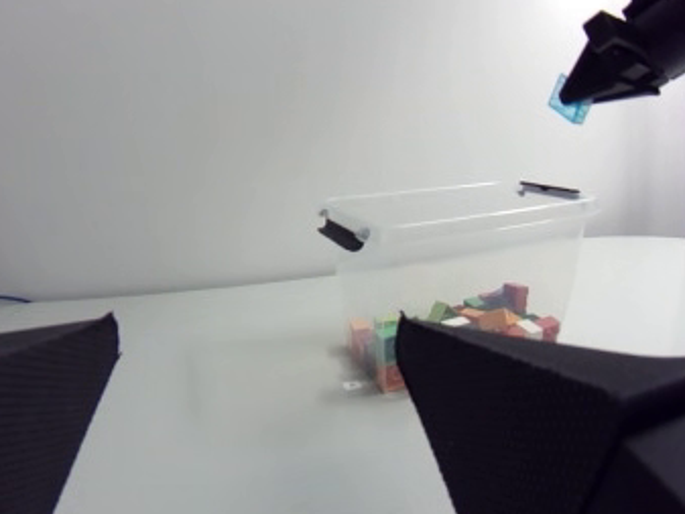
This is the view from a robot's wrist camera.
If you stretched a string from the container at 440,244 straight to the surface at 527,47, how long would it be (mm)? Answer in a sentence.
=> The estimated distance from the surface at 527,47 to the container at 440,244 is 719mm.
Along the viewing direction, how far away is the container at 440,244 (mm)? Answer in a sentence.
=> In this image, the depth of the container at 440,244 is roughly 395mm.
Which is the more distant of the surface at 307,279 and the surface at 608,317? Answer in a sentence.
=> Between the surface at 307,279 and the surface at 608,317, the object deeper in the scene is the surface at 307,279.
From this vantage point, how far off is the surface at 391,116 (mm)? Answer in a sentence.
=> The camera sees the surface at 391,116 at a depth of 817mm.
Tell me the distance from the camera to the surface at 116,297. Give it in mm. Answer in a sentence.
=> Measured from the camera, the surface at 116,297 is 727mm away.
